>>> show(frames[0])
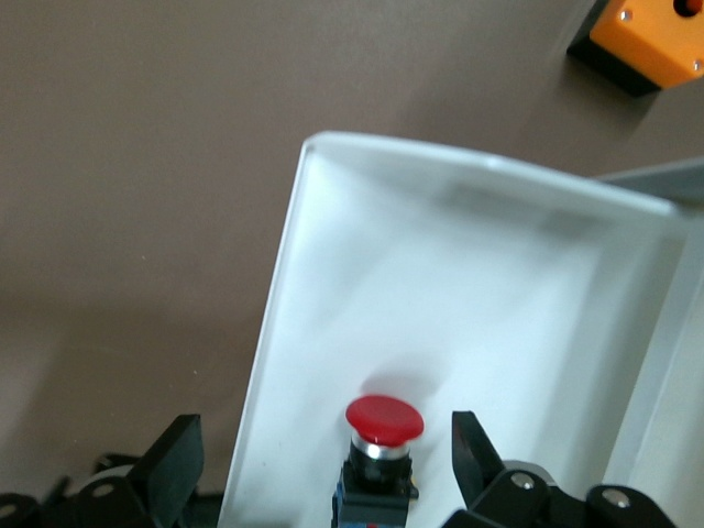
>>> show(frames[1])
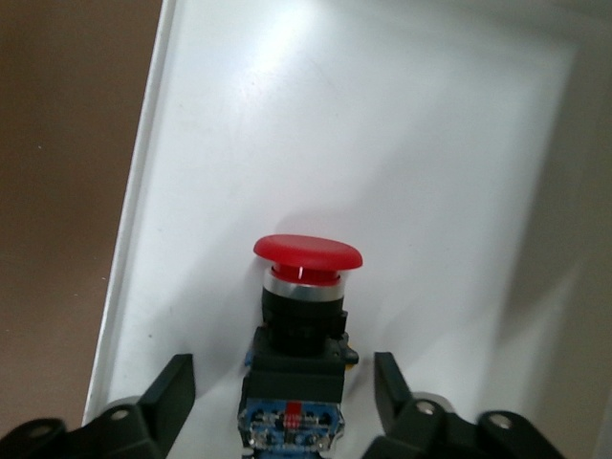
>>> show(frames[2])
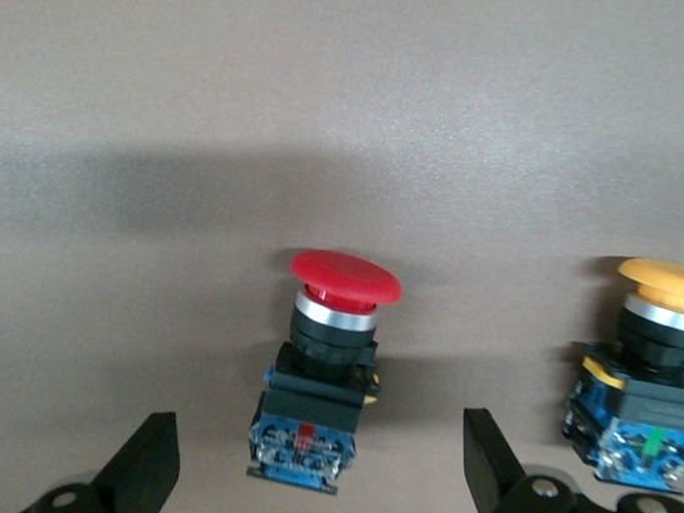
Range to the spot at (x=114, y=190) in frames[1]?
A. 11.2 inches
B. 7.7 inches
A.
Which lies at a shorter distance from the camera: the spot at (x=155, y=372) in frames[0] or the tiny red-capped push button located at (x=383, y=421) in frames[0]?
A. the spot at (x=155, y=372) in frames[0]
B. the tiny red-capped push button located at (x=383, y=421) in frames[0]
B.
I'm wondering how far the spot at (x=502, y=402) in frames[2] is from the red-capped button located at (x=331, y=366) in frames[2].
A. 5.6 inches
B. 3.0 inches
B.
